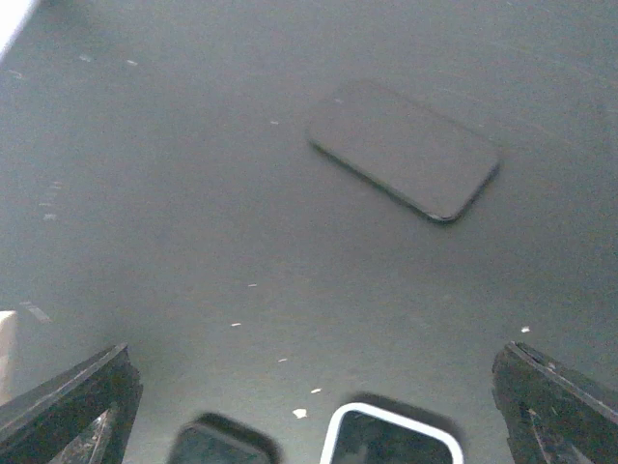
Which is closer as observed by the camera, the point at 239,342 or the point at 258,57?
the point at 239,342

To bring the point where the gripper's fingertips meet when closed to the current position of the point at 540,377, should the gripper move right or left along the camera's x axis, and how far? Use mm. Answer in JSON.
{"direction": "right", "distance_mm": 45}

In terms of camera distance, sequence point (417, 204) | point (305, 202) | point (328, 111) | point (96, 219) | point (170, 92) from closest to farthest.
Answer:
point (417, 204) → point (305, 202) → point (328, 111) → point (96, 219) → point (170, 92)

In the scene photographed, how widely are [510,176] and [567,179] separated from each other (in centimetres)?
3.5

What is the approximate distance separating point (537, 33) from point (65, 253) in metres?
0.47

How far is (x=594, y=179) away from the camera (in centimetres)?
25.2

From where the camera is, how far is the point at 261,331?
282 mm

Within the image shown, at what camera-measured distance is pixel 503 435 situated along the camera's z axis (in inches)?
8.53

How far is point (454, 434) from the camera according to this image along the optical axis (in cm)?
22.4

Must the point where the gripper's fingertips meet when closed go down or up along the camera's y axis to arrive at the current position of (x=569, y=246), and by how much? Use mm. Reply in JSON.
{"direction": "up", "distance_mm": 25}

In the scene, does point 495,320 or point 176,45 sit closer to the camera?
point 495,320

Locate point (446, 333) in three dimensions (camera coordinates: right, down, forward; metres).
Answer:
(0.092, 0.065, 0.245)

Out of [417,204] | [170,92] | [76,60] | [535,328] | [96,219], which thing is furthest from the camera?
[76,60]

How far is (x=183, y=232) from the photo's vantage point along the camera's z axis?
1.102 feet

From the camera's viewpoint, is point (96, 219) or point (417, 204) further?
point (96, 219)

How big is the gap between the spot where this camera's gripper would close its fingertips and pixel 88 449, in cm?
5.3

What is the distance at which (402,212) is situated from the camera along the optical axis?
284 mm

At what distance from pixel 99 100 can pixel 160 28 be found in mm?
115

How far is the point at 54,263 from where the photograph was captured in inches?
14.56

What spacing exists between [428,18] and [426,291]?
252 mm

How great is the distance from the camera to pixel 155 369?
296 mm

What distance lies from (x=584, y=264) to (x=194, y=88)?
1.244ft

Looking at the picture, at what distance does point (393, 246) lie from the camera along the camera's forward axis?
0.905ft

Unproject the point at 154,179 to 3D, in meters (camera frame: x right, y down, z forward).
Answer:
(-0.147, -0.053, 0.370)

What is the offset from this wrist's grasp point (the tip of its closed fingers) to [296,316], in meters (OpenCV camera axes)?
(-0.009, 0.028, 0.183)

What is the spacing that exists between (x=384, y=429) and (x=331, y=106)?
0.26m

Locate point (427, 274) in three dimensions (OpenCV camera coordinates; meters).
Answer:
(0.085, 0.028, 0.262)
